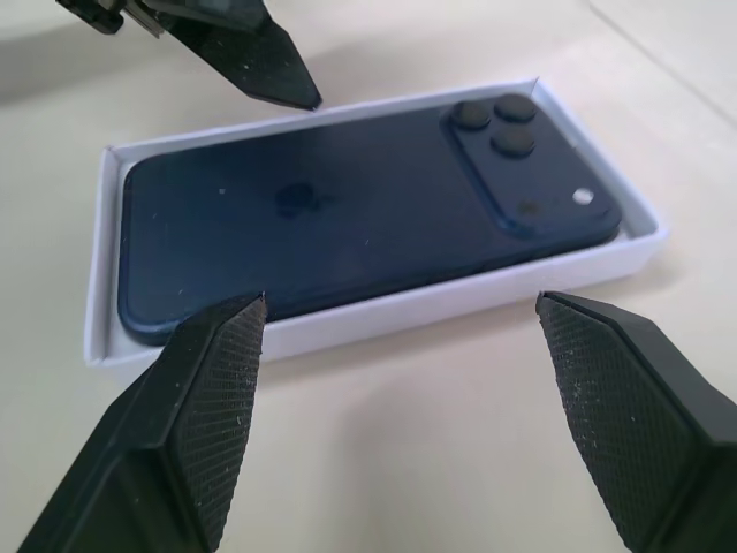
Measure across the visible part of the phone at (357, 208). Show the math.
Actual size ≈ 16.8 cm
Edge pixels: (120, 258), (584, 162)
Apparent size = √((584 − 120)² + (258 − 162)²) = 474 px
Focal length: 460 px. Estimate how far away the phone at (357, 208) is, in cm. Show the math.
Distance = focal length × actual size / apparent size = 460 × 16.8 / 474 = 16.3 cm
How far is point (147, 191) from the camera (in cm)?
16.2
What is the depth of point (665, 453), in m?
0.061
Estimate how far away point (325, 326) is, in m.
0.135
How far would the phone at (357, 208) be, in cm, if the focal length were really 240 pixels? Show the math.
Distance = focal length × actual size / apparent size = 240 × 16.8 / 474 = 8.5 cm
